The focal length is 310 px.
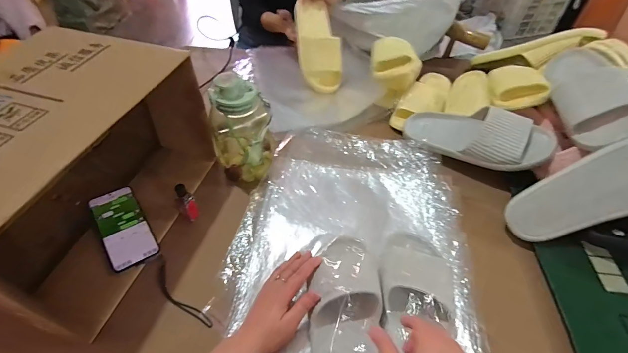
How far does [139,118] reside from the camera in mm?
624

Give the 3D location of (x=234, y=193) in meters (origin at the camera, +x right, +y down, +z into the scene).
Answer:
(-0.159, 0.034, 0.600)

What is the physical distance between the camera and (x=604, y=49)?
0.711m

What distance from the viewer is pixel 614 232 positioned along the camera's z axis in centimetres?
53.8

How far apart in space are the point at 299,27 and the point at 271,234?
0.573 meters

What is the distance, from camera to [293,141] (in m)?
0.696

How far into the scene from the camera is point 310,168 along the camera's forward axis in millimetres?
635

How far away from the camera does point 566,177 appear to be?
1.755 ft

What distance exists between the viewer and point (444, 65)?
1.007 m

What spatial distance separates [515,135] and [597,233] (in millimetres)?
210

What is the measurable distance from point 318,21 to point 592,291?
0.817m

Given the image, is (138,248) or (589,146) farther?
(589,146)

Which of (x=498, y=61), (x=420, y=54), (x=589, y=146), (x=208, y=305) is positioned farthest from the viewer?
(x=420, y=54)

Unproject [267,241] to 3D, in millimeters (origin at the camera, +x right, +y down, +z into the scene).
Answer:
(-83, 114, 534)

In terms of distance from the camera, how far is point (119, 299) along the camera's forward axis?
0.470 m

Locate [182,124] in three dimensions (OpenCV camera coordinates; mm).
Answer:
(-245, -96, 562)

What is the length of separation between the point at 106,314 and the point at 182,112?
1.142 ft

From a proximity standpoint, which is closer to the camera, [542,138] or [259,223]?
[259,223]

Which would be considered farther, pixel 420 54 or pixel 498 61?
pixel 420 54

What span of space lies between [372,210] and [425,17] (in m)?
0.625

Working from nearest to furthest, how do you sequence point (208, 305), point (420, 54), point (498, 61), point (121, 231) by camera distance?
point (208, 305), point (121, 231), point (498, 61), point (420, 54)

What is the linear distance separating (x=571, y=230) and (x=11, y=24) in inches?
103.51

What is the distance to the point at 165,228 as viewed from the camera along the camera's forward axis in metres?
0.553
